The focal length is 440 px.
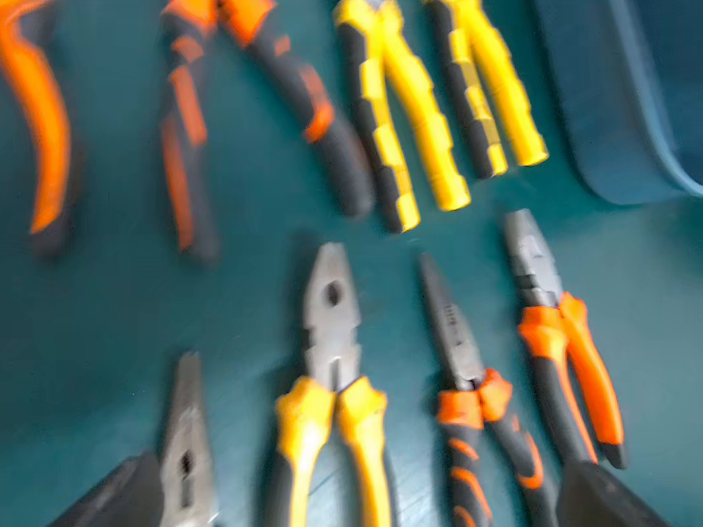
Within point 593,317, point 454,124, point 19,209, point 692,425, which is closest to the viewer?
point 19,209

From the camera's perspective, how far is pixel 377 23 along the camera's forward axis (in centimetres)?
23.7

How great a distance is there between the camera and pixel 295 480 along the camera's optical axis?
178mm

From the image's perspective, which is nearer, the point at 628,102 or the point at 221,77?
the point at 221,77

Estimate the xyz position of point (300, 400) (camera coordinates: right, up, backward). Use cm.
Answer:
(-2.1, -5.2, -18.5)

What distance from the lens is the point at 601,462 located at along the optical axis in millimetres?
280

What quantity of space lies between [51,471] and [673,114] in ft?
1.56

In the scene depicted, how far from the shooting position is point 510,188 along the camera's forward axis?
0.934 ft

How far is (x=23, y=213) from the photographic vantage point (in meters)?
0.17

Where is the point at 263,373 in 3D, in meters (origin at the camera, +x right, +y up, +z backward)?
(-0.038, -0.044, -0.197)

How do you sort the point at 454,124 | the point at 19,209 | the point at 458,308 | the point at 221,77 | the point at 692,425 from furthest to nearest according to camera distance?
the point at 692,425, the point at 454,124, the point at 458,308, the point at 221,77, the point at 19,209

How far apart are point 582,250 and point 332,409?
0.695 ft

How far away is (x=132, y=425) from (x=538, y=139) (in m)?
0.27

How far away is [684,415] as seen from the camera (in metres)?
0.33

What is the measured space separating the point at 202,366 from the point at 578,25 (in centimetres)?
30.5

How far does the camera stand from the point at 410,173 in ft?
0.82

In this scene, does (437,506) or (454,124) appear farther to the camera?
(454,124)

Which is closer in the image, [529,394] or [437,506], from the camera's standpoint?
[437,506]

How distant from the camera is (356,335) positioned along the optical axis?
0.719 ft

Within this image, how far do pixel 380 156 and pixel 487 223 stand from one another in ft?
0.29

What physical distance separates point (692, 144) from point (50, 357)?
458mm

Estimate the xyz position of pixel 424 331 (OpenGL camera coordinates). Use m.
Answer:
(0.039, -0.033, -0.238)

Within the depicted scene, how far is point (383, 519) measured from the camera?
0.19 metres
